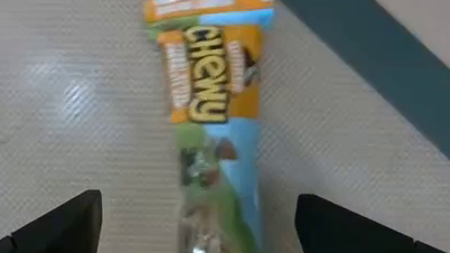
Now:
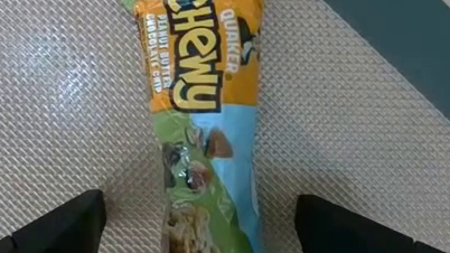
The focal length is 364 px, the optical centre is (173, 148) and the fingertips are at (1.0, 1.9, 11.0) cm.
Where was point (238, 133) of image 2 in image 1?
[243, 141]
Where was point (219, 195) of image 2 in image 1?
[227, 192]
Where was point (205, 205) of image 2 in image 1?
[215, 200]
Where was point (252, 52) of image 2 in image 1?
[254, 75]
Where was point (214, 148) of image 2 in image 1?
[223, 153]
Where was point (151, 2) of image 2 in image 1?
[172, 34]
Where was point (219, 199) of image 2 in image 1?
[226, 195]
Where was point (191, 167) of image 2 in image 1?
[204, 168]
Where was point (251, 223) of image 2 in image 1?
[253, 215]
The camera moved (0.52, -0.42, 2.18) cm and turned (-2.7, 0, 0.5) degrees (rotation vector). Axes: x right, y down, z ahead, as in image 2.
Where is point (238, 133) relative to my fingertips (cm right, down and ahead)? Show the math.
In image 1: (243, 141)
Lens distortion: small
Corrected for the turn = (243, 141) rotated by (2.7, 0, -0.5) degrees = (243, 123)
Disparity in y = 123 - 133 = -10 px
Pixels from centre = 123 - 148 = -25 px
Depth = (focal length * move down - pixels from centre * move ahead) / disparity = (364 * (-0.42) - (-25) * 2.18) / (-10) = (-152.88 - (-54.5)) / (-10) = -98.38 / (-10) = 9.8 cm
Right of the camera = (x - centre x) * depth / focal length = (238 - 173) * 9.8 / 364 = 1.8 cm
Down from the camera = (y - centre y) * depth / focal length = (133 - 148) * 9.8 / 364 = -0.4 cm
From the fingertips = (right, down, depth) - fingertips = (1.8, -0.4, 9.8) - (1.0, 1.9, 11.0) = (0.8, -2.3, -1.2) cm
Between the fingers? no
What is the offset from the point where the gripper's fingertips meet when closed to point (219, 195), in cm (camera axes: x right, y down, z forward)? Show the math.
In image 1: (227, 192)
Lens distortion: small
Corrected for the turn = (227, 192) rotated by (2.7, 0, -0.5) degrees = (227, 174)
Disparity in y = 174 - 195 = -21 px
Pixels from centre = 174 - 148 = 26 px
Depth = (focal length * move down - pixels from centre * move ahead) / disparity = (364 * (-0.42) - 26 * 2.18) / (-21) = (-152.88 - 56.68) / (-21) = -209.56 / (-21) = 10.0 cm
Right of the camera = (x - centre x) * depth / focal length = (219 - 173) * 10.0 / 364 = 1.3 cm
Down from the camera = (y - centre y) * depth / focal length = (195 - 148) * 10.0 / 364 = 1.3 cm
From the fingertips = (right, down, depth) - fingertips = (1.3, 1.3, 10.0) - (1.0, 1.9, 11.0) = (0.3, -0.6, -1.0) cm
Between the fingers? yes
